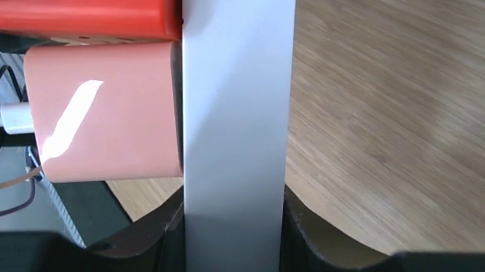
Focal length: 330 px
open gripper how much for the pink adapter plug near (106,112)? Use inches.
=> Around 1.7 inches across.
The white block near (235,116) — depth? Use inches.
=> 3.7 inches, roughly.
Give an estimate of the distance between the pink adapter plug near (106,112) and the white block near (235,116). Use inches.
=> Straight line: 1.5 inches.
